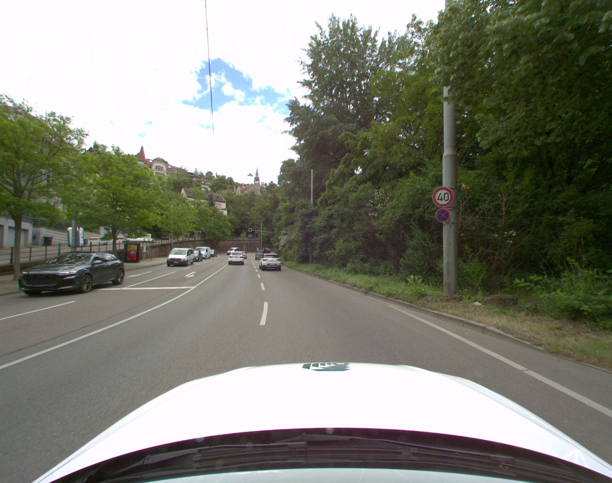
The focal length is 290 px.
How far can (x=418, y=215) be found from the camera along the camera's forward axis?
11.4m

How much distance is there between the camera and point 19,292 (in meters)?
12.7

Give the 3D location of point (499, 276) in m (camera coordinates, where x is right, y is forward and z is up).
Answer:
(7.24, 10.20, -1.30)

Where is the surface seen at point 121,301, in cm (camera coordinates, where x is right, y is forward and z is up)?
(-648, 1040, -211)

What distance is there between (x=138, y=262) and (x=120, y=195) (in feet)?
38.6

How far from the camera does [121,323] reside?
7.19 metres

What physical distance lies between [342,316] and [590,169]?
15.2 metres

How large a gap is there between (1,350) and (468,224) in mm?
11575

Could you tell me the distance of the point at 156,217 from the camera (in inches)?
1158

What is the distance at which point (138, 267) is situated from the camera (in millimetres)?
26243

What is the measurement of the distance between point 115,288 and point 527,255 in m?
18.1

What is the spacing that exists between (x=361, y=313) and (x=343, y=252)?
1013cm

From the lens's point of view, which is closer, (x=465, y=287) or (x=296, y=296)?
(x=465, y=287)

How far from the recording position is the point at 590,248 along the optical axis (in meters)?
8.38

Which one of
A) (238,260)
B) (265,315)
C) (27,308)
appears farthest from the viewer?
(238,260)

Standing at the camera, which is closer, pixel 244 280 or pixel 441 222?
pixel 441 222

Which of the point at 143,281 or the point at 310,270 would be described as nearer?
the point at 143,281

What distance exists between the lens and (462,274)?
330 inches

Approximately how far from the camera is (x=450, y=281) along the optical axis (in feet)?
29.5

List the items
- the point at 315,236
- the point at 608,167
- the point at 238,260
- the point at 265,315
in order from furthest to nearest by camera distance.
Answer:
the point at 238,260 > the point at 315,236 > the point at 608,167 > the point at 265,315

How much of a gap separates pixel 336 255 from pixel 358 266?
3.43 metres

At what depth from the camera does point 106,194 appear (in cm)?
2281

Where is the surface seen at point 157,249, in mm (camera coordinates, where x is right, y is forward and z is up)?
(-22862, 45653, -1322)
